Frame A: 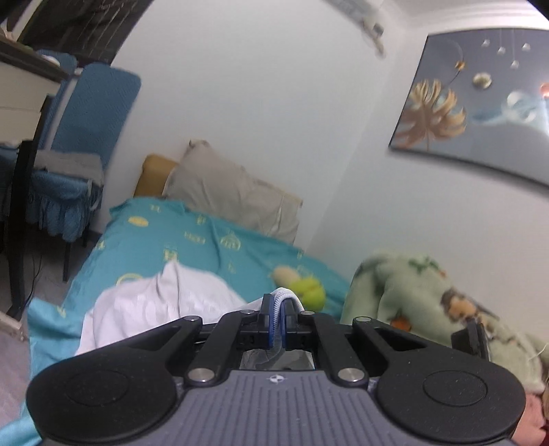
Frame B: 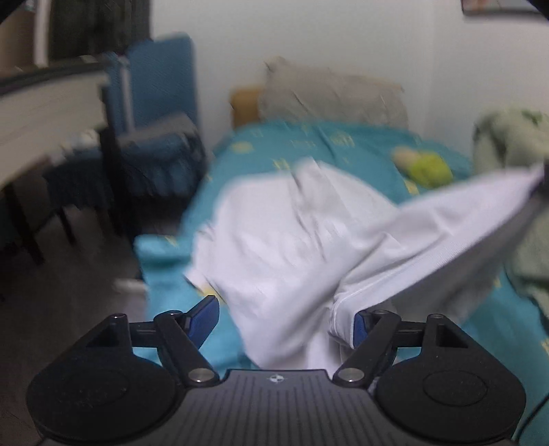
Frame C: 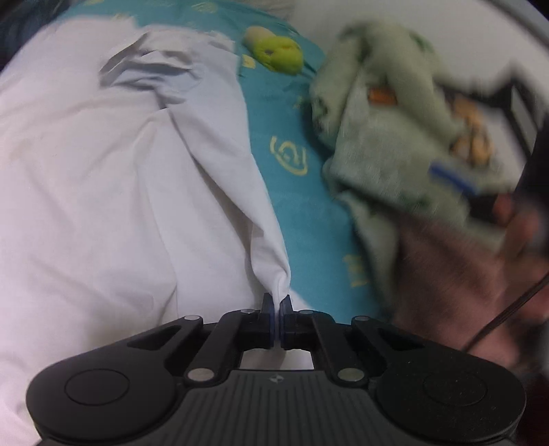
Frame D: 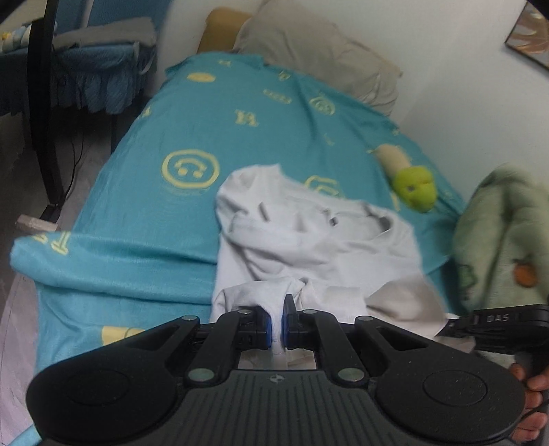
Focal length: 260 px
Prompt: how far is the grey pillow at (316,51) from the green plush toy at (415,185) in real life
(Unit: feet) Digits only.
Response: 2.2

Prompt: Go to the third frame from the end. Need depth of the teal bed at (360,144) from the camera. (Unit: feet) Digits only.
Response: 2.9

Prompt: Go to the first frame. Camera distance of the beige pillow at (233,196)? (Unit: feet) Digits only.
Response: 4.1

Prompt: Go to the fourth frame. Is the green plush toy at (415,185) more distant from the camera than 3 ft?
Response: nope

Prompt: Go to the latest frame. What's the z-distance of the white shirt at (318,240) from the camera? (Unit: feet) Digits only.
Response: 0.8

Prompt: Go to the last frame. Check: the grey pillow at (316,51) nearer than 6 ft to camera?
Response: yep

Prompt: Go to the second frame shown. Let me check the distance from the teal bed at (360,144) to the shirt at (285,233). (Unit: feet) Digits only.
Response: 2.4

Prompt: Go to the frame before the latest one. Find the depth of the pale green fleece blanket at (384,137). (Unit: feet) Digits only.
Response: 1.1

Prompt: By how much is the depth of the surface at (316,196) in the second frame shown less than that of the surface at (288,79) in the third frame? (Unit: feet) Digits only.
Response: 0.4

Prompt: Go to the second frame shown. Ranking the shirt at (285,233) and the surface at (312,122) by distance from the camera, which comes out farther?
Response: surface at (312,122)

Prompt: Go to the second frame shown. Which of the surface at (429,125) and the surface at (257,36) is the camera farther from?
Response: surface at (429,125)

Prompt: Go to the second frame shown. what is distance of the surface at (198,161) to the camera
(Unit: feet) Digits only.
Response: 3.7

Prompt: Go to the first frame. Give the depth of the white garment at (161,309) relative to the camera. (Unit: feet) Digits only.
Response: 1.1

